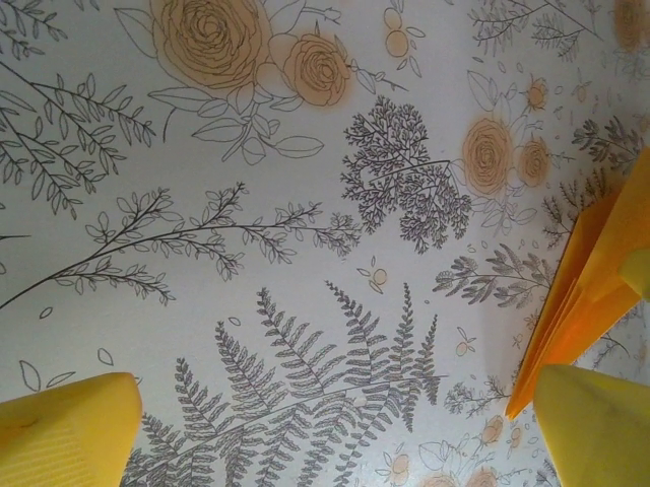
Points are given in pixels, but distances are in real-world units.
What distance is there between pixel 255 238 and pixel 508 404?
0.641ft

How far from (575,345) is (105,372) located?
0.837 ft

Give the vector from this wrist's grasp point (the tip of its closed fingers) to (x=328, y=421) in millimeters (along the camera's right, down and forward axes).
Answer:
(-2, 44, 80)

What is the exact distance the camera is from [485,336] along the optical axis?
0.224 meters

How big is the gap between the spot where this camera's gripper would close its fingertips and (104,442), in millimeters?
51

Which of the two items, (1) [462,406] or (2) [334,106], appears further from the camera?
(1) [462,406]

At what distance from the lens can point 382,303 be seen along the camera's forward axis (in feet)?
0.597

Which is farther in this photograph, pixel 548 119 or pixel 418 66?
pixel 548 119

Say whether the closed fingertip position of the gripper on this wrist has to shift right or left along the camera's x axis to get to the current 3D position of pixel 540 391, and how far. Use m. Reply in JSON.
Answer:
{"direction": "right", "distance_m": 0.048}

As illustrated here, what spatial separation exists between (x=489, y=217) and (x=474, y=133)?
4.6 centimetres

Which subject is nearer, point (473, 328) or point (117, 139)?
point (117, 139)

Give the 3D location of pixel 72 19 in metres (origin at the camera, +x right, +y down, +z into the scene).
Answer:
(-0.073, -0.064, 0.112)

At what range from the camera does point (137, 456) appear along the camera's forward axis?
0.433ft

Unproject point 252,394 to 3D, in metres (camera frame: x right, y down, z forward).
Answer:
(-0.030, 0.058, 0.153)

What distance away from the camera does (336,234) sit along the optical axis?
6.50 inches

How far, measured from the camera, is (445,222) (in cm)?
19.7

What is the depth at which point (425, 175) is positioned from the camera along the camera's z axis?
18.7cm

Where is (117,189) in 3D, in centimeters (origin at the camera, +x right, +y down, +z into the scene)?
(-6.6, -1.7, 12.2)

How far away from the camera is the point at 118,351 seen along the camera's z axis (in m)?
0.127

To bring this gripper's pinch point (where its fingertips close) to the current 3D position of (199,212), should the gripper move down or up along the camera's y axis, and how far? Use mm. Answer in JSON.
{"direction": "up", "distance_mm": 45}

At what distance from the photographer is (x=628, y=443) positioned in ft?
0.214

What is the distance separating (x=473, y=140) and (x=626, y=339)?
0.792 feet

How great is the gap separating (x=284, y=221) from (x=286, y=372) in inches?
2.41

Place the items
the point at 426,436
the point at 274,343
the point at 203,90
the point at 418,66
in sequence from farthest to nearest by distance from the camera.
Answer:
the point at 426,436 > the point at 418,66 > the point at 274,343 > the point at 203,90

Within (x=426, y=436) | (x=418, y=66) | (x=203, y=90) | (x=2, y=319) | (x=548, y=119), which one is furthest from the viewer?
(x=548, y=119)

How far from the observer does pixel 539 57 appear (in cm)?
22.2
